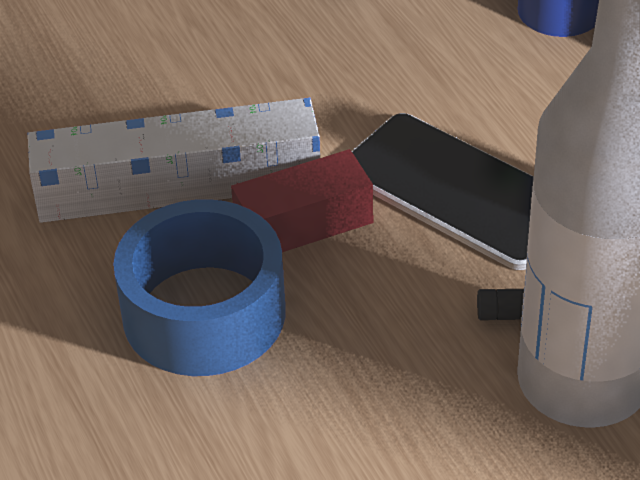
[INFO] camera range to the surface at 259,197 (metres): 1.041
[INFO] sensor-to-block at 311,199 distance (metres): 1.038
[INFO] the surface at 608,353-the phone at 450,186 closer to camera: surface at 608,353
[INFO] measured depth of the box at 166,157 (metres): 1.055
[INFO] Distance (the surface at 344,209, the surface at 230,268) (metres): 0.079
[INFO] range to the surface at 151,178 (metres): 1.066
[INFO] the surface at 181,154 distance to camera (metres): 1.056
